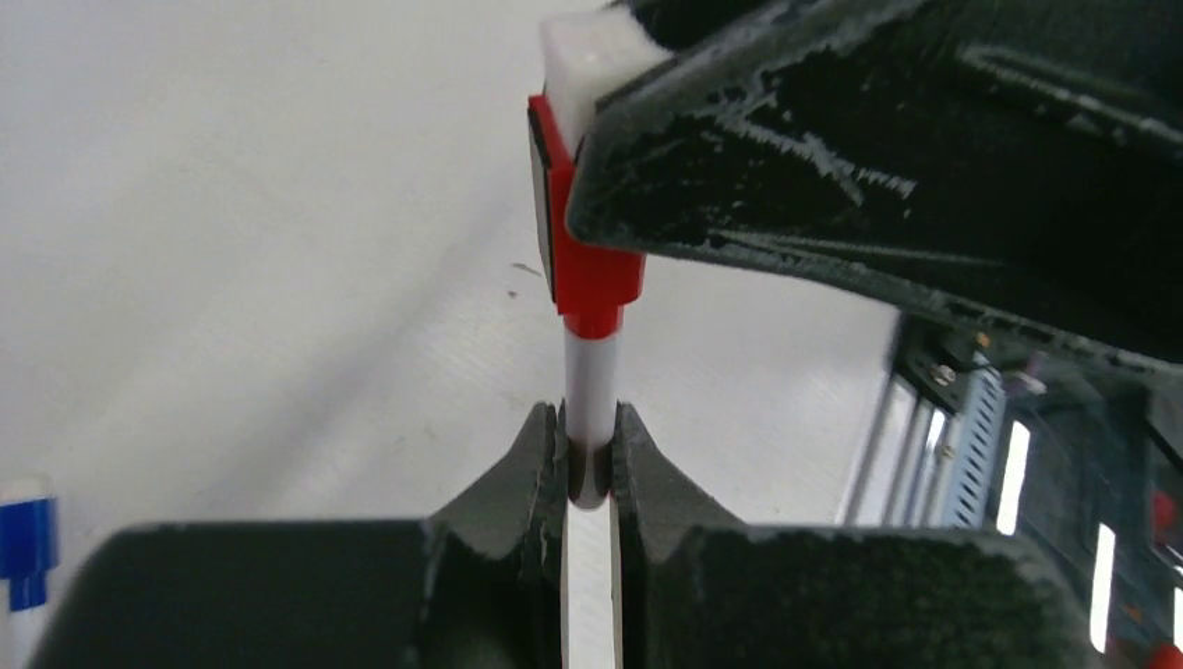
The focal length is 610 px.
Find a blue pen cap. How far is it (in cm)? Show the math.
Position in the image: (31, 556)
Endpoints: (29, 478), (29, 606)
Size in pixels = 606 - 478 = 128 px
Actual size ≈ 4.0 cm
Distance = focal length * actual size / size in pixels = 610 * 4.0 / 128 = 19.1 cm
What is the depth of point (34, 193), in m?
0.22
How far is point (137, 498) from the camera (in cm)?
21.0
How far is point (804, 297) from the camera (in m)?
0.39
